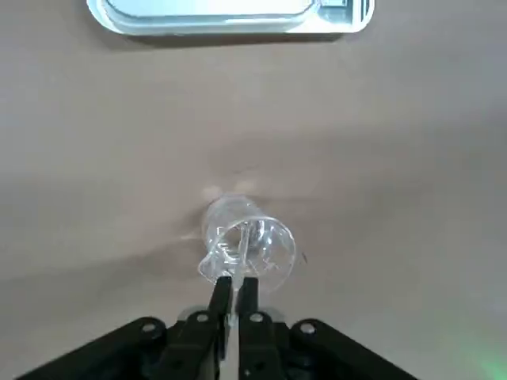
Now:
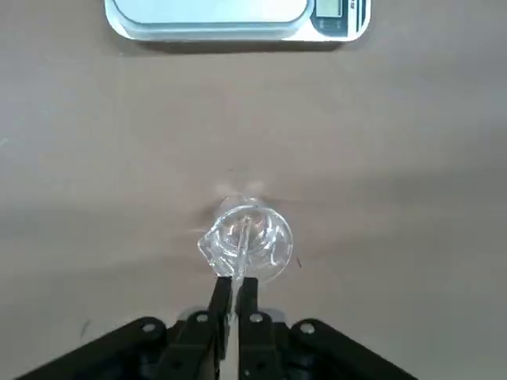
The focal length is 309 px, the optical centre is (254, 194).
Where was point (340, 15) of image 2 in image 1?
[345, 4]
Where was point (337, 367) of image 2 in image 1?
on the gripper
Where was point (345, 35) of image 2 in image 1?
[350, 24]
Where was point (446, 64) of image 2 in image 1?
[443, 53]
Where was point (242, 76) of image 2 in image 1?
[241, 71]
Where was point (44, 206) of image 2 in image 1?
[30, 224]
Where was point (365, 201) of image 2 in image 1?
[366, 194]
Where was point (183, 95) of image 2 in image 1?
[178, 94]
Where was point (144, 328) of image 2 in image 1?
on the gripper
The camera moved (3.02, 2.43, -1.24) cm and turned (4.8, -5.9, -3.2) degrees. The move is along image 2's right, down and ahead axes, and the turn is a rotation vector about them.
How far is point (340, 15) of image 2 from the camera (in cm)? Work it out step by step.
Same point in image 1: (345, 4)
Lens distortion: small
Corrected for the turn = (345, 4) rotated by (-4.8, 5.9, 3.2) degrees = (385, 38)
Parallax in x = 385 - 340 = 45 px
Pixels from centre = 385 - 254 = 131 px
Depth = (focal length * move right - pixels from centre * move ahead) / parallax = (309 * 3.02 - 131 * (-1.24)) / 45 = (933.18 - (-162.44)) / 45 = 1095.62 / 45 = 24.3 cm
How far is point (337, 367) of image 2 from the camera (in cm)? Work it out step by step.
Same point in image 1: it moves with the camera, so can't triangulate
Depth by eye: about 8.7 cm
